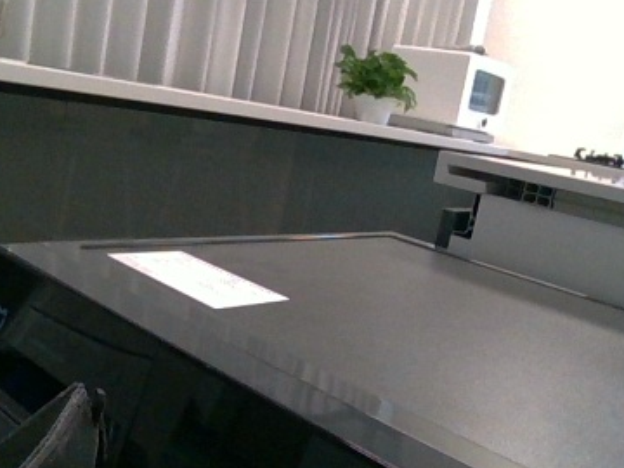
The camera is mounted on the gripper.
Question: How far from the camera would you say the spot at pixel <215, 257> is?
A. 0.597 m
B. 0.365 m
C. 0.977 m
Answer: A.

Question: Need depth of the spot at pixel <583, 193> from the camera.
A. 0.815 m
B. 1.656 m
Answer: A.

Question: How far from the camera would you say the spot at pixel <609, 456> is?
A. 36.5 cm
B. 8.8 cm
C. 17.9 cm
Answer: A.

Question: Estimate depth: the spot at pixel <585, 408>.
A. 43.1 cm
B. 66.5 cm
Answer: A.

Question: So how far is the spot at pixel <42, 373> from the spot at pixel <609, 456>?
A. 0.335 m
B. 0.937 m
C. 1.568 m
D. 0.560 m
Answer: A.

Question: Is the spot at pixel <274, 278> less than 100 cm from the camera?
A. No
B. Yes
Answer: B.

